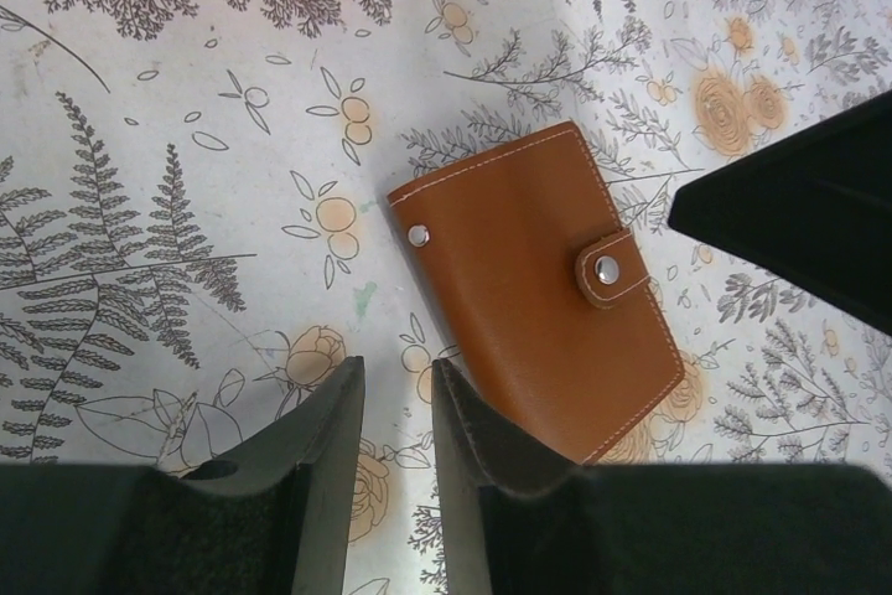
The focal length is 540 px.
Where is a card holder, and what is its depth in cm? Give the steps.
Pixel: (522, 242)
Edges: (477, 155), (618, 438)
Size in the image = √((618 − 477)² + (438 − 155)²) = 316 px
Real size ≈ 10.4 cm
Distance = focal length × real size / size in the image = 540 × 10.4 / 316 = 17.8 cm
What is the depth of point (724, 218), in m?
0.140
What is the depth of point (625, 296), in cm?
18.0
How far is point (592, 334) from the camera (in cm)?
17.7
